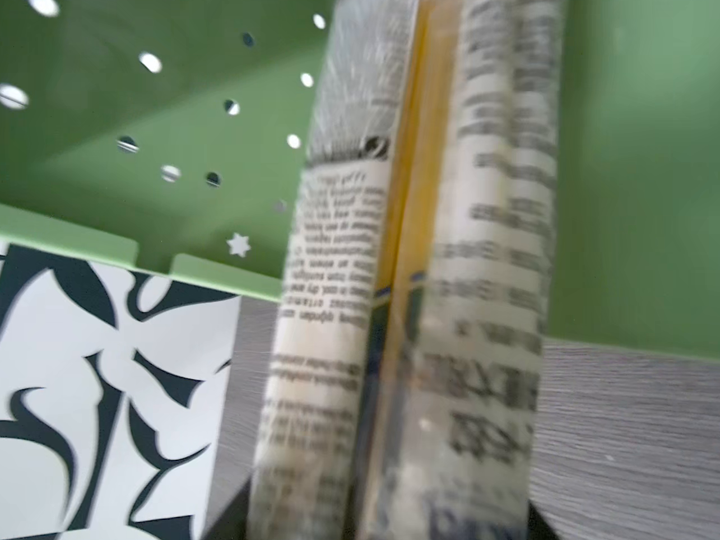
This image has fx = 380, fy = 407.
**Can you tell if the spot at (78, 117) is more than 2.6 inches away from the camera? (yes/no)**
Yes

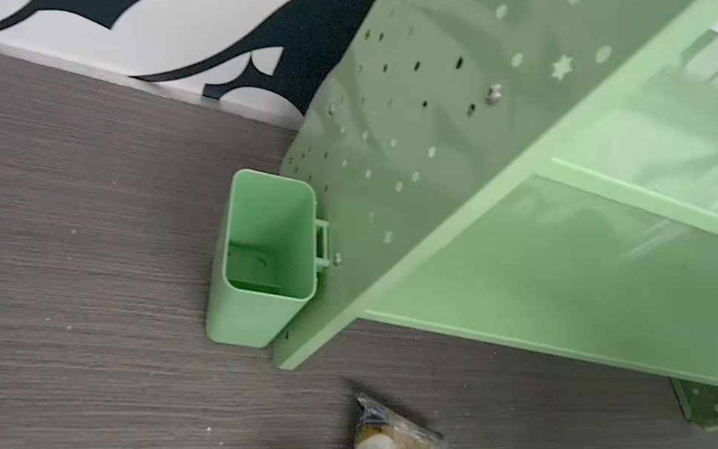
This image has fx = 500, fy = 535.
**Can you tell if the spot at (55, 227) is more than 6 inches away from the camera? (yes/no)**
Yes

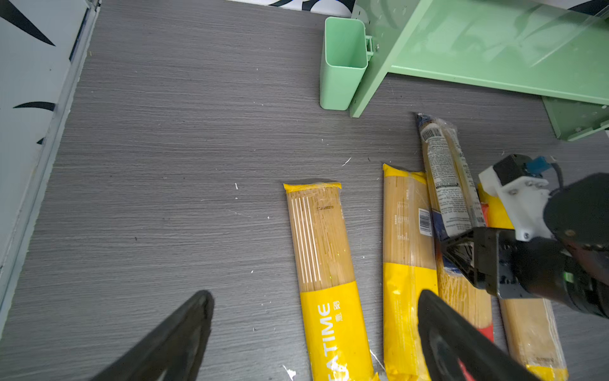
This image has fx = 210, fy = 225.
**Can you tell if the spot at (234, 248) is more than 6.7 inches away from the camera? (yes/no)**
Yes

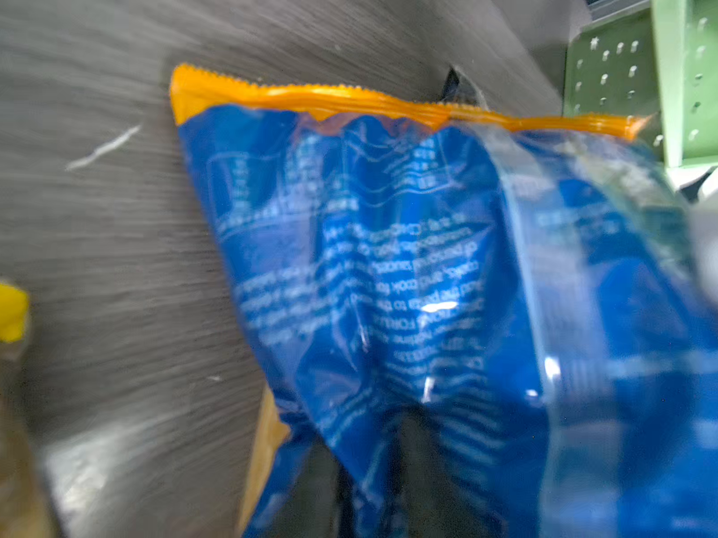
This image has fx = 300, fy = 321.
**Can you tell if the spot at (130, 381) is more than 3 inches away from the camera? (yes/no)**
Yes

